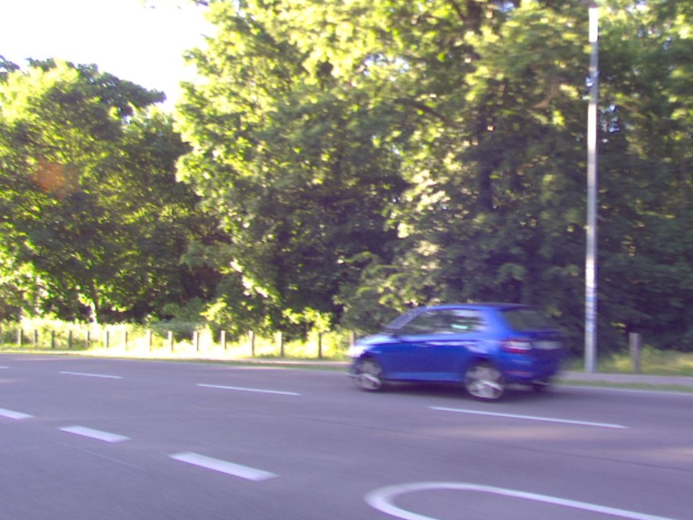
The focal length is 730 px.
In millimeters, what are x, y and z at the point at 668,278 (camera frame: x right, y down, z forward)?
(8631, 453, 18449)

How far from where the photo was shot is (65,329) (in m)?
41.3

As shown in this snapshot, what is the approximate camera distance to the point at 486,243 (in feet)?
64.0

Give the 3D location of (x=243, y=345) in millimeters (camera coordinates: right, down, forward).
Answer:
(-3880, 3265, 28864)

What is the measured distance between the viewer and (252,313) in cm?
2918

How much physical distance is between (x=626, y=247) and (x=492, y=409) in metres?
12.9

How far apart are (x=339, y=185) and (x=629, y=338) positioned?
22.9 metres

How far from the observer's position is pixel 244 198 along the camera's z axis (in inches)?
1110

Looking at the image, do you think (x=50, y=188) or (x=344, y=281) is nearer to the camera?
(x=344, y=281)

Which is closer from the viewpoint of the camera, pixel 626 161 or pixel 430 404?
pixel 430 404

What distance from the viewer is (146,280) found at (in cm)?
3766

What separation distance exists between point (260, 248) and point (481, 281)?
12087mm

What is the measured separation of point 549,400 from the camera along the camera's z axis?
10.3m

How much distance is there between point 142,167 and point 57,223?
7.28m

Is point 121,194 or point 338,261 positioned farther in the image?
point 121,194

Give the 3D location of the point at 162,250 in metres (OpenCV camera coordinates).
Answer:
(-9.14, -0.42, 38.84)

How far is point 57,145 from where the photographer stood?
3823 cm

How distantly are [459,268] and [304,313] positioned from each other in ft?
31.2

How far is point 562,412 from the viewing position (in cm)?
915

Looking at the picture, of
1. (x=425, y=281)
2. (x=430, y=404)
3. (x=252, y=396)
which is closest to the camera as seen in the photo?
(x=430, y=404)

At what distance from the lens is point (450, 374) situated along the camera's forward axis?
10992mm

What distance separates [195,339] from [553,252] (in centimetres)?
1850

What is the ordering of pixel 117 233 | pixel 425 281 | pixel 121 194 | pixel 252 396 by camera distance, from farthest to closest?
pixel 121 194, pixel 117 233, pixel 425 281, pixel 252 396
